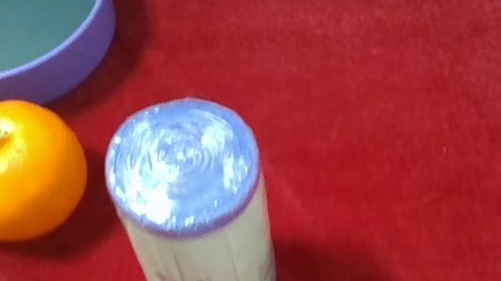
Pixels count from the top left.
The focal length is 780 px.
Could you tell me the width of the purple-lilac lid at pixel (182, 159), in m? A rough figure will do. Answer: 0.06m or so.
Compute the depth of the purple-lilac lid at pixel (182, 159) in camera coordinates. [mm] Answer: The purple-lilac lid at pixel (182, 159) sits about 313mm away.
